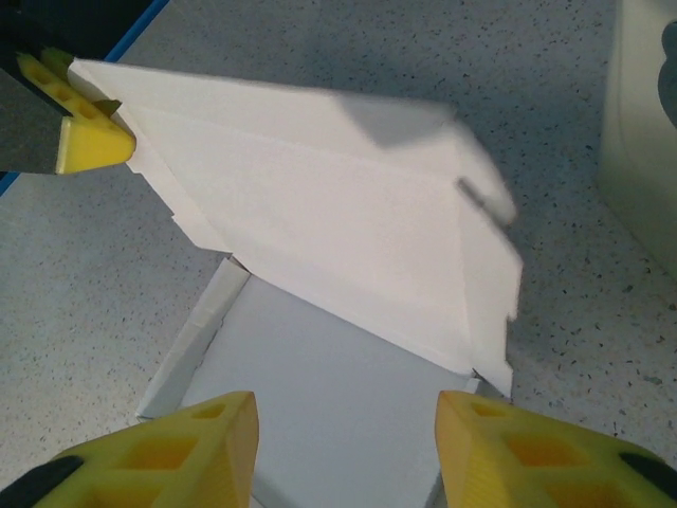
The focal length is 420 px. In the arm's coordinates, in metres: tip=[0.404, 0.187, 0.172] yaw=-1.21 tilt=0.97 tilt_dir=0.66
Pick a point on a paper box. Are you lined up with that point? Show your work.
Paper box: pixel (363, 302)
Spot straight below the gripper: (461, 437)
Error right in the picture ≈ -0.039 m
Error up in the picture ≈ 0.071 m
Picture right, in the arm's axes = (cos(yaw), sin(yaw)) = (cos(-1.21), sin(-1.21)) = (0.353, -0.936)
Picture up, in the arm's axes = (-sin(yaw), cos(yaw)) = (0.936, 0.353)
Move = error right × picture right + error up × picture up = -0.039 × (0.353, -0.936) + 0.071 × (0.936, 0.353) = (0.053, 0.062) m
Goal = tip + move = (0.404, 0.187) + (0.053, 0.062) = (0.457, 0.249) m
Length of the move = √(0.053² + 0.062²) = 0.082 m
Lined up (within 0.02 m)? 0.082 ≥ 0.02, so no
